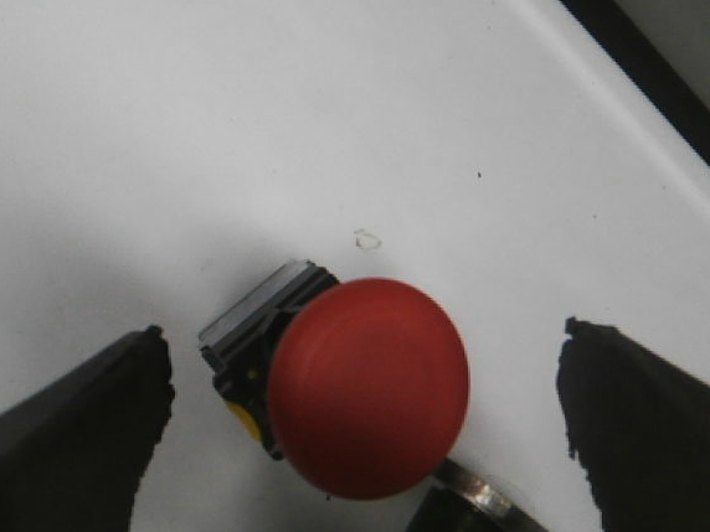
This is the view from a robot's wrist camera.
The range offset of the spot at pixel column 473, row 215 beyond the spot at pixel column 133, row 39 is 4.1 centimeters.
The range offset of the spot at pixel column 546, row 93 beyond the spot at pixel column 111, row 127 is 5.5 centimeters.
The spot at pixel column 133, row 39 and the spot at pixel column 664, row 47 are 18.5 centimeters apart.
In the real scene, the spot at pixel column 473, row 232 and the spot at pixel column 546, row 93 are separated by 6.0 centimeters, point to point.
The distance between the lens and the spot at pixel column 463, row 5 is 20.5 centimeters.
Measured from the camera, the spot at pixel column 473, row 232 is 20.6 centimeters away.
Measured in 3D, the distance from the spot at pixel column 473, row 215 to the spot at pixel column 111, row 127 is 11.6 centimeters.
